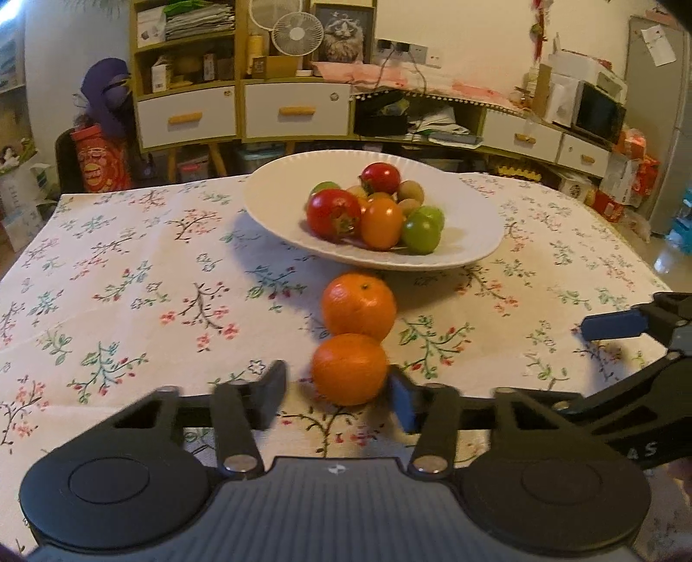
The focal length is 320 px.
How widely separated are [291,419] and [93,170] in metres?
1.35

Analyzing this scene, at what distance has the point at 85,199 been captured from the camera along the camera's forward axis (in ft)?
1.04

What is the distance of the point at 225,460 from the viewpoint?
6.0cm

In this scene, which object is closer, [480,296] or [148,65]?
[480,296]

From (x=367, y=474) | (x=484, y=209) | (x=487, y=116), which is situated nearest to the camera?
(x=367, y=474)

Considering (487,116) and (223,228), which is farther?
(487,116)

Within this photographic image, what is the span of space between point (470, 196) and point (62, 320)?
0.36 m

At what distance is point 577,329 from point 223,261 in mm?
277

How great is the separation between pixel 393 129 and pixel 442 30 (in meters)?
0.62

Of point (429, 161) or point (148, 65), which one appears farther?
point (429, 161)

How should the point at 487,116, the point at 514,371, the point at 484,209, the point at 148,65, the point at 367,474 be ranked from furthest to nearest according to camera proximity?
the point at 487,116 > the point at 148,65 > the point at 484,209 > the point at 514,371 > the point at 367,474

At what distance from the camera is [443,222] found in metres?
0.24

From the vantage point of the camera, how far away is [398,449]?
139mm

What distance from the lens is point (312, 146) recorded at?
1.10m

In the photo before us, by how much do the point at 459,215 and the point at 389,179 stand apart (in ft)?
0.23

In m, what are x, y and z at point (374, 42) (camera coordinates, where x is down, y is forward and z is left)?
(-1.048, 1.019, -0.157)

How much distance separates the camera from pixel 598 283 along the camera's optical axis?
23.6cm

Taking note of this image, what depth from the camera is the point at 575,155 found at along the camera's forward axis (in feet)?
3.84

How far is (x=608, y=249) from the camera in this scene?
0.30 m

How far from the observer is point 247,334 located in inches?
7.36

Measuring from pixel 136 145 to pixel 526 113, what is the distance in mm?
1636

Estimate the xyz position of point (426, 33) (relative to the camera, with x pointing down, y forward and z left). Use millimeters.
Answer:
(-1135, 1010, -390)

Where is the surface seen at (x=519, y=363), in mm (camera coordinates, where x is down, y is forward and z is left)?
(42, 174, -113)
